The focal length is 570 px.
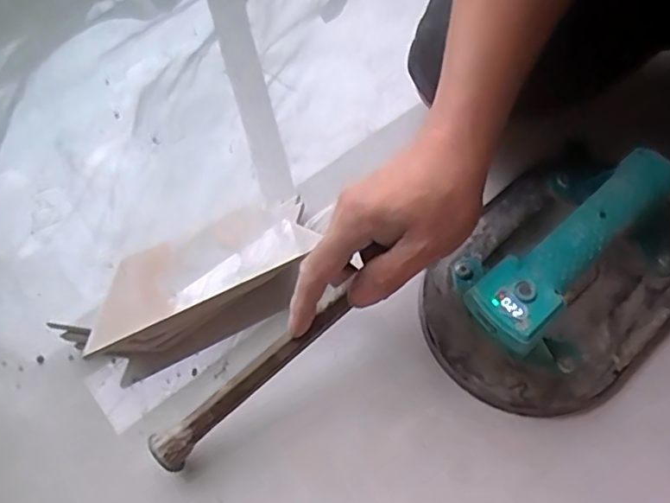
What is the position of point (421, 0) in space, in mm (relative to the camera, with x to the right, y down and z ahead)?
(276, -794, 1798)

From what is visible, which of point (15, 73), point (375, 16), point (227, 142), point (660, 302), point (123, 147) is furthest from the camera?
point (375, 16)

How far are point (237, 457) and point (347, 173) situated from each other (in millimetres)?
1807

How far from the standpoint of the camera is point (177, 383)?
16.48 inches

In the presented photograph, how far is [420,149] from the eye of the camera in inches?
14.06

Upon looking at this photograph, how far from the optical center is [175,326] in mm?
414

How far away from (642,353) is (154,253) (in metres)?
0.360

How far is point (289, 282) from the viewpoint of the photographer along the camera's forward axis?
448mm

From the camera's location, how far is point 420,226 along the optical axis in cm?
33.6

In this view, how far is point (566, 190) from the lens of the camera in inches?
18.37

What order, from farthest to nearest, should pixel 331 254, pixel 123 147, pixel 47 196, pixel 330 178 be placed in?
pixel 330 178 > pixel 123 147 > pixel 47 196 > pixel 331 254

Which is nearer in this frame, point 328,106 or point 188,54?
point 188,54

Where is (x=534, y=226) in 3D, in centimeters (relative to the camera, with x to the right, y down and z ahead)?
(16.3, -2.1, 45.8)

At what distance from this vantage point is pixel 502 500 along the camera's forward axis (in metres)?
0.379

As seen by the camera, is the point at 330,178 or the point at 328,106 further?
the point at 330,178

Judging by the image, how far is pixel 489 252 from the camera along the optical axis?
44.7 centimetres

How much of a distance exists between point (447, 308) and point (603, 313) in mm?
118

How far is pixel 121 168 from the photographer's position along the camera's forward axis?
1086mm

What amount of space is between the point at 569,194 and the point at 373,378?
22.5cm

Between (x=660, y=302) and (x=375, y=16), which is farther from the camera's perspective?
(x=375, y=16)

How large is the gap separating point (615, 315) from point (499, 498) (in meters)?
0.159

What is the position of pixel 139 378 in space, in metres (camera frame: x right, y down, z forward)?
(-0.139, 0.091, 0.422)

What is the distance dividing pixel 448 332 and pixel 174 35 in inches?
35.56
